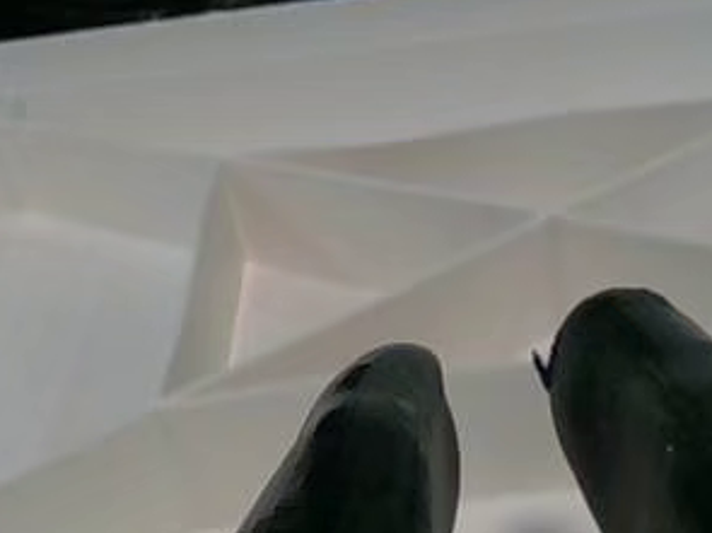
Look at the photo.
Quick one: the point at <138, 457> or the point at <324, 237>, which is farther out from the camera?
=> My answer is the point at <324, 237>.
what depth is the point at <266, 498> at
=> Looks like 0.076 metres.
Measure how much further back the point at <343, 162> is relative to the point at <6, 440>.
=> Close to 0.043 metres.
Report the depth value at the point at <705, 191>.
=> Approximately 0.236 metres.
How far does the point at <655, 336> lie from the point of view of this shot?
=> About 0.085 metres from the camera.
Please determine how far apart the point at <705, 191> and the point at <266, 498> are.
=> It comes to 0.189 metres.
distance the point at <6, 440> and the point at <655, 336>
=> 0.170 metres
